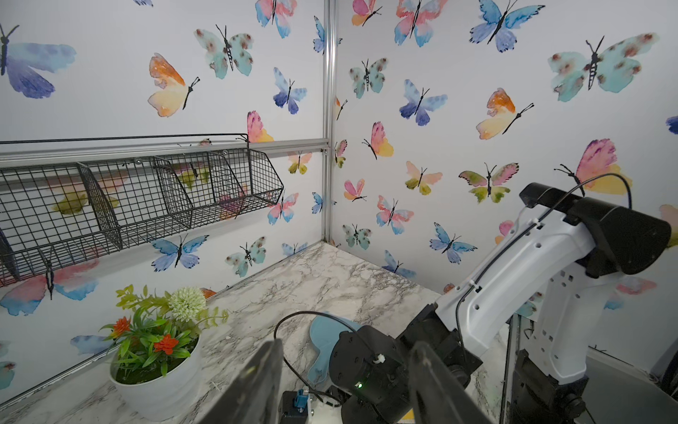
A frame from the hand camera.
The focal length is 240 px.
Input: Need depth of the spot at pixel (204, 130) from the camera. Measure in centimetres. Reply in plain English.
Output: 59.4 cm or so.
Input: Need depth of the spot at pixel (384, 54) from the camera. Measure in centimetres. Reply in plain English.
Output: 73.4 cm or so.
Input: Need depth of the spot at pixel (230, 334) from the camera. Measure in centimetres. Reply in plain English.
Output: 56.6 cm or so.
Input: Need depth of the spot at pixel (477, 32) from the camera. Measure in centimetres. Reply in plain English.
Output: 58.8 cm or so.
